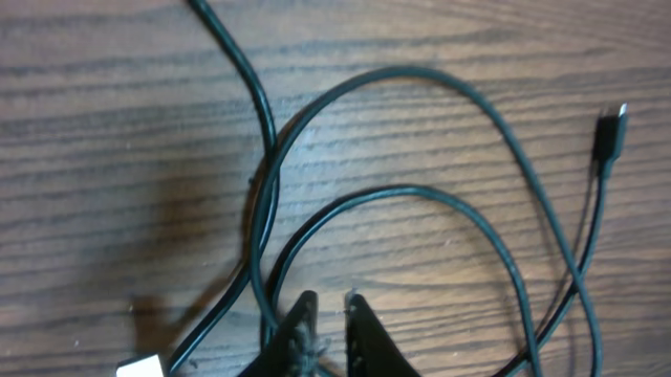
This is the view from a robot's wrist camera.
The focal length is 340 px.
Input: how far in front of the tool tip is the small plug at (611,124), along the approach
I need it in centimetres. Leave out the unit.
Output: 11
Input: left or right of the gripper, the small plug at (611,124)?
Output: right
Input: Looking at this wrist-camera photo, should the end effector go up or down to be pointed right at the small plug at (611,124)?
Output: up
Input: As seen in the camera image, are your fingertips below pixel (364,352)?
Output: no
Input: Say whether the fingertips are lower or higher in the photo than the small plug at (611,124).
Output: lower
